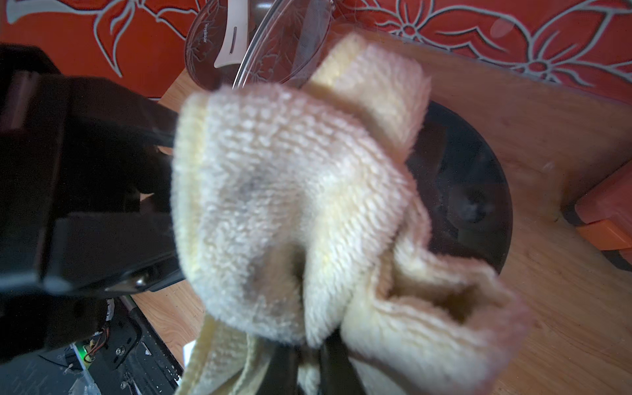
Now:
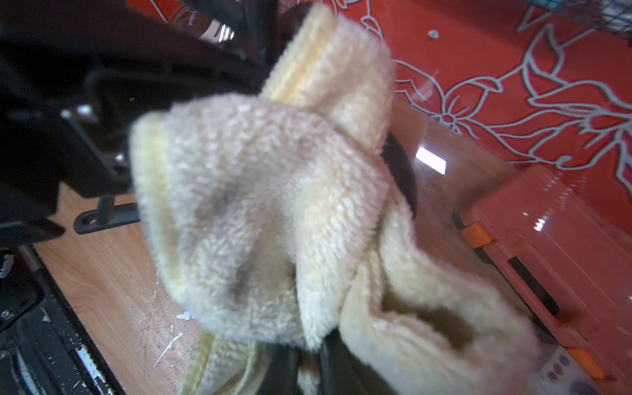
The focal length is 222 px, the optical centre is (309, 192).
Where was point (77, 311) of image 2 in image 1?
[169, 346]
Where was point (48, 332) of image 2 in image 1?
[152, 365]
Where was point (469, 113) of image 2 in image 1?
[575, 52]
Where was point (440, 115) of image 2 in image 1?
[525, 64]
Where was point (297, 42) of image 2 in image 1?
moved
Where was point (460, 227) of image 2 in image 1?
[576, 223]
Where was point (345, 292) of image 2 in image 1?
moved
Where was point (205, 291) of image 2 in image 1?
moved
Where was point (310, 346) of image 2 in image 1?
moved
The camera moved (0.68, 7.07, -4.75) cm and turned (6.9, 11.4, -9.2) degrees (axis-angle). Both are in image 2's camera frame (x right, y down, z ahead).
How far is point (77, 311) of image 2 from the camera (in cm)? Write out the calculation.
Same point in image 1: (169, 346)
Lens distortion: small, but non-square pixels can throw off triangulation
Depth by eye ≈ 34.4 cm
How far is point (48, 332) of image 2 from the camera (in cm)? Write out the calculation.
Same point in image 1: (152, 365)
Lens distortion: small, but non-square pixels can throw off triangulation
Depth by eye ≈ 33.3 cm
